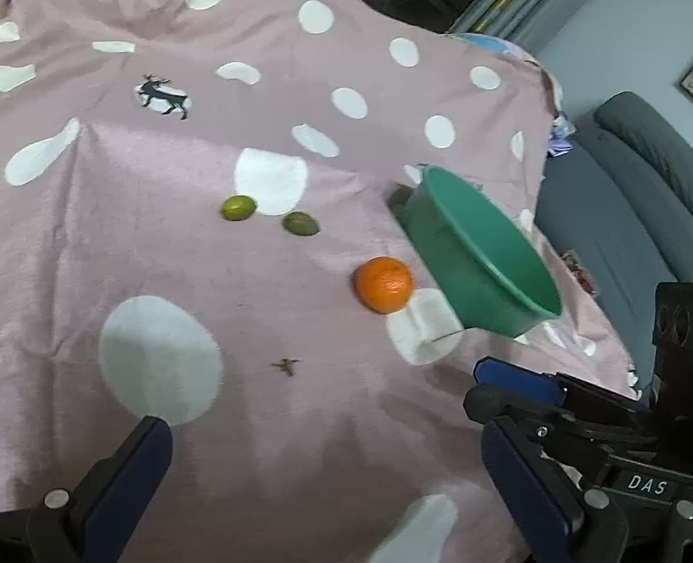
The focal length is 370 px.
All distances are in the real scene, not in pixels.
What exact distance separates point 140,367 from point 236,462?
65 mm

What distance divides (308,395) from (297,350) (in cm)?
3.1

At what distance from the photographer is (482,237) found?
0.458 meters

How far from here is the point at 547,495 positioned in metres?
0.064

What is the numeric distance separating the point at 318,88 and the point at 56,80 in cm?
41.8

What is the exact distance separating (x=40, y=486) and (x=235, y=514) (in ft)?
0.275

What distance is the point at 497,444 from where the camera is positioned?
0.094 m

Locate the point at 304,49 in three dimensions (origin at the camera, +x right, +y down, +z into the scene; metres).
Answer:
(-0.067, -0.403, 0.545)

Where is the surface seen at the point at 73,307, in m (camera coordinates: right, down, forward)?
(-0.128, 0.009, 0.139)

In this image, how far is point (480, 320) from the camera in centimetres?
31.0

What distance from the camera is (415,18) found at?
4.292ft

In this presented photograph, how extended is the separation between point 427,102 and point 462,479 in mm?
694

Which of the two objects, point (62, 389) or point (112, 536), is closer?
point (112, 536)

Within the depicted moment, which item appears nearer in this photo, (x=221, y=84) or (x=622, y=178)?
(x=221, y=84)

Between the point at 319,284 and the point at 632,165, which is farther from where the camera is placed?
the point at 632,165

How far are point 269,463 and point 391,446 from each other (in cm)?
7.8

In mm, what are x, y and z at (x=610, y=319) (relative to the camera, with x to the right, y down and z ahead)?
(614, 72, 696)

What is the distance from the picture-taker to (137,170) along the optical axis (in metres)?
0.228

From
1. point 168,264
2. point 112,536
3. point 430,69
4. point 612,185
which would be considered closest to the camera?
point 112,536

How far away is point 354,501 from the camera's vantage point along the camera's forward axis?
0.162 metres

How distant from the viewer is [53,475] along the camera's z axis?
0.086m

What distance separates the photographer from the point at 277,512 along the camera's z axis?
5.55 inches

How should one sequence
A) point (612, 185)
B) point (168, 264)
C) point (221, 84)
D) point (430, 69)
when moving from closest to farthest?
point (168, 264), point (221, 84), point (430, 69), point (612, 185)
